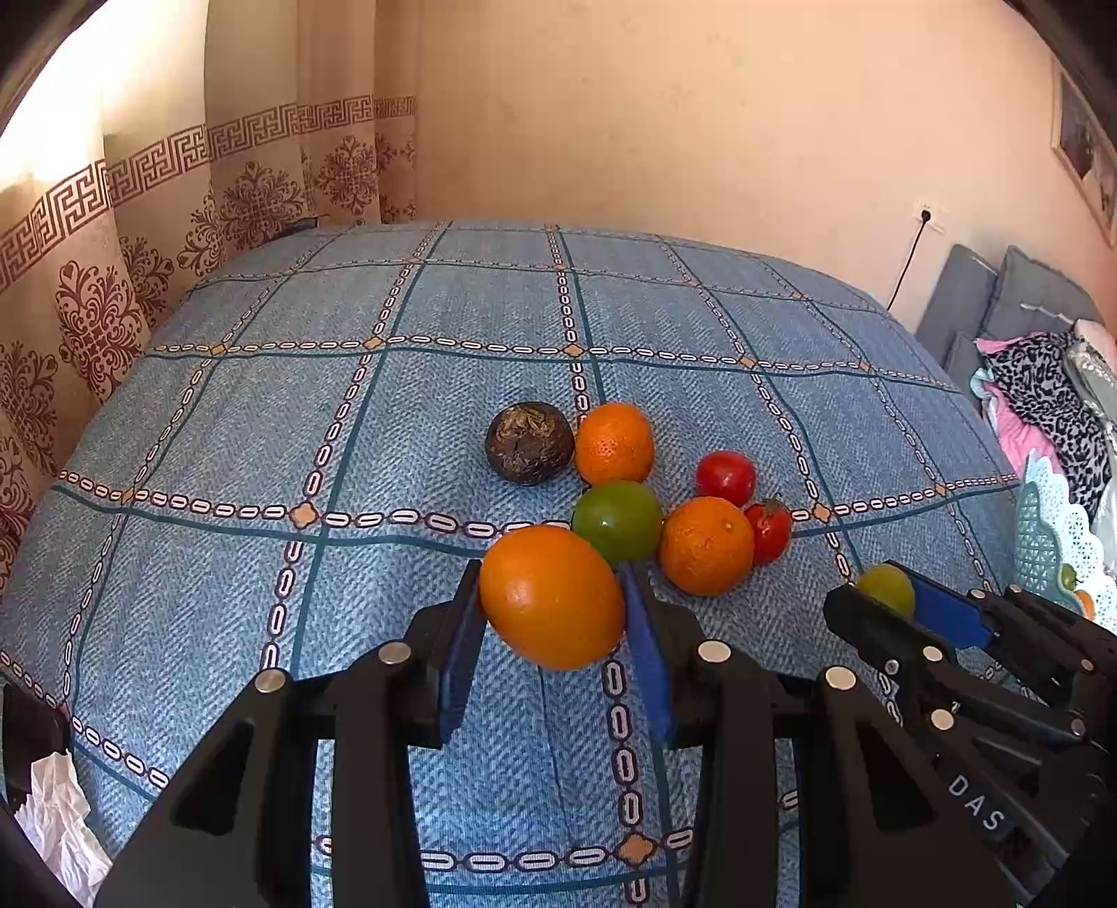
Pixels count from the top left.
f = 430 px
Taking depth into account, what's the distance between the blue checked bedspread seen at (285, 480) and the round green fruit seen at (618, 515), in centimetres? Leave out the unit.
15.0
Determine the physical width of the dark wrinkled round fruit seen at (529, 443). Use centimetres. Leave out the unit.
3.9
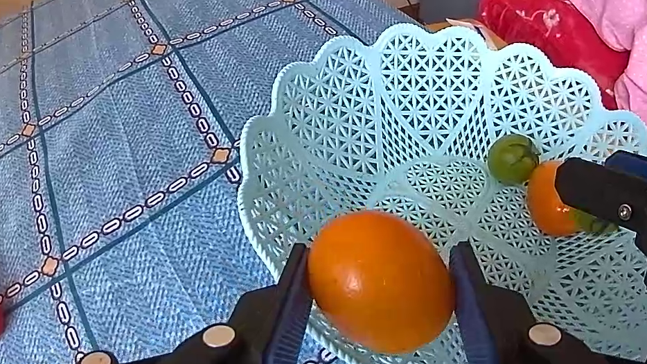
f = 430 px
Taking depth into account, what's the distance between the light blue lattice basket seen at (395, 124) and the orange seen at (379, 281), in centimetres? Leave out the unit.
16.1
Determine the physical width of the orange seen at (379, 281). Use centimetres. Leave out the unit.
3.4
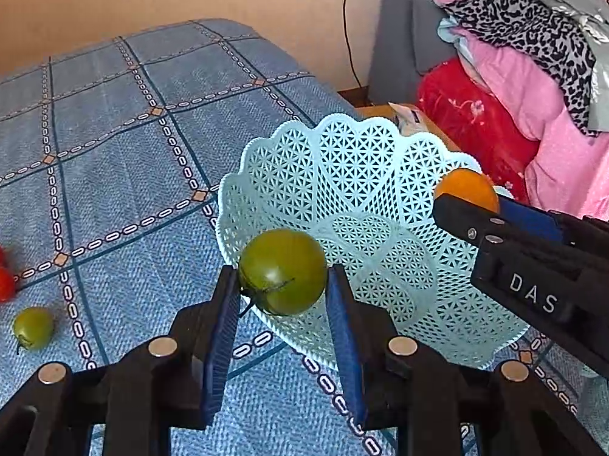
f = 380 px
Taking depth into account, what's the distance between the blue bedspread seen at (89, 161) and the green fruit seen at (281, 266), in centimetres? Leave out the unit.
28.7
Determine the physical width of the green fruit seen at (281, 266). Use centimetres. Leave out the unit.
2.8
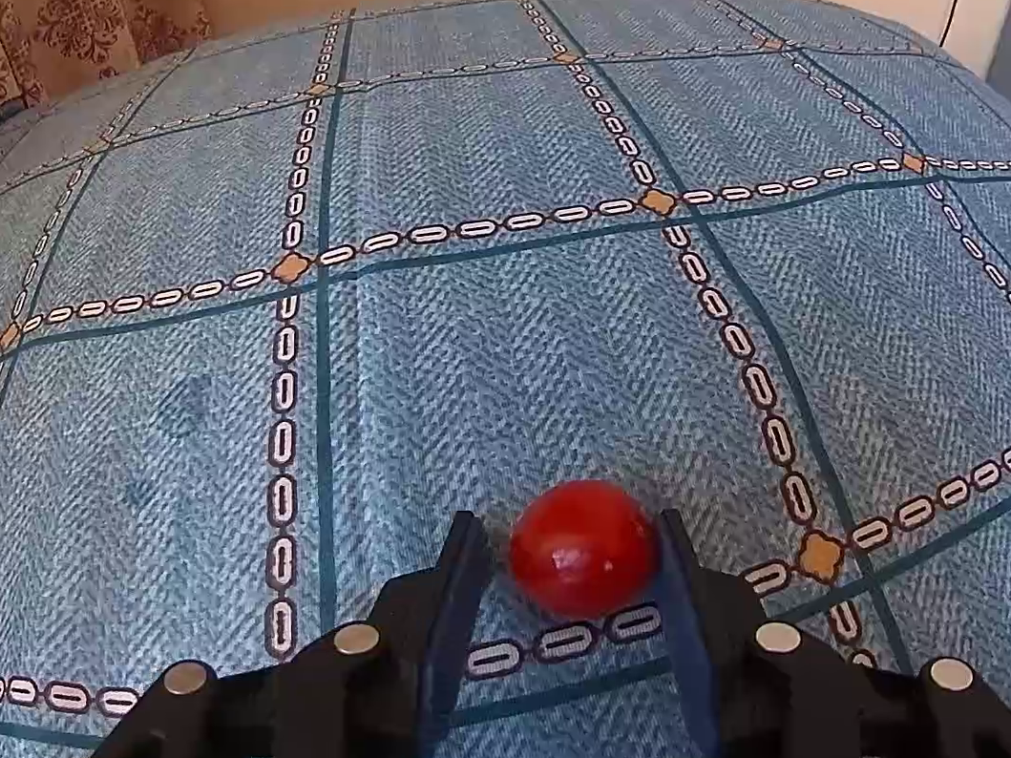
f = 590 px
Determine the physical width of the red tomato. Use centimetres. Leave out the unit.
2.8
